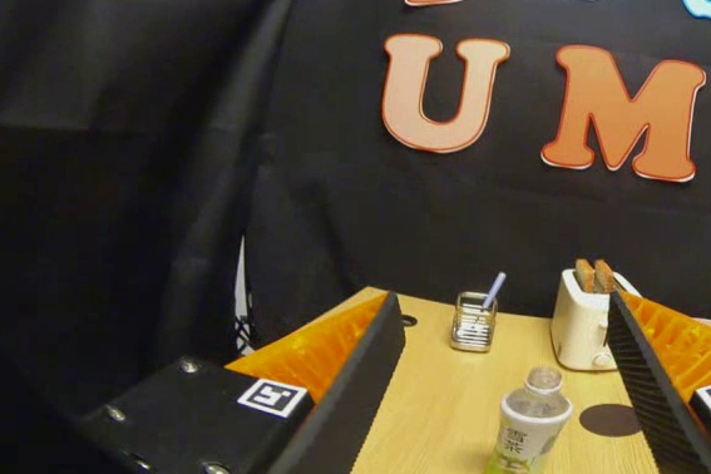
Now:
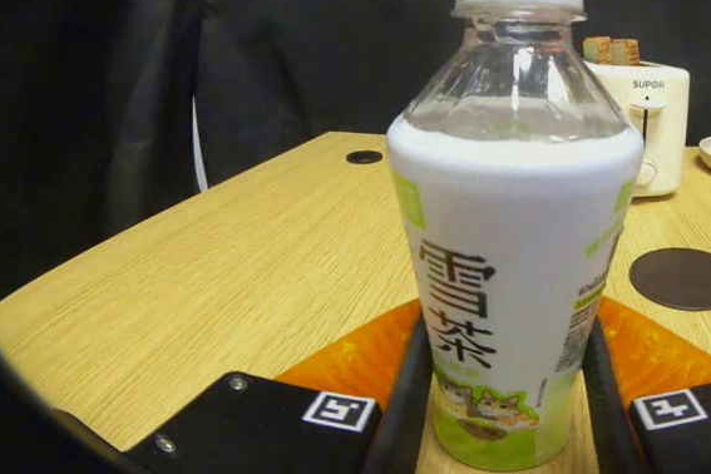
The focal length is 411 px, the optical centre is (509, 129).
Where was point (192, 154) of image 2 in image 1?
[235, 275]
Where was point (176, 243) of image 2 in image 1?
hidden
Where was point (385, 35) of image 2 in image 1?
[419, 221]
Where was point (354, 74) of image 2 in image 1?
[388, 245]
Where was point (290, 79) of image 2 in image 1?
[332, 236]
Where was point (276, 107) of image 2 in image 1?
[317, 251]
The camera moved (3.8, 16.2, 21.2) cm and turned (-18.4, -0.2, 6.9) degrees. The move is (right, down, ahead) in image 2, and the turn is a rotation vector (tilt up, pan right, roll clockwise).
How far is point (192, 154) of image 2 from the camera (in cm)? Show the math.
In image 1: (235, 275)
Lens distortion: too large to triangulate
Depth ≈ 68.3 cm
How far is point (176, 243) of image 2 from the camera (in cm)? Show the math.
In image 1: hidden, so can't triangulate
Depth ≈ 25.5 cm
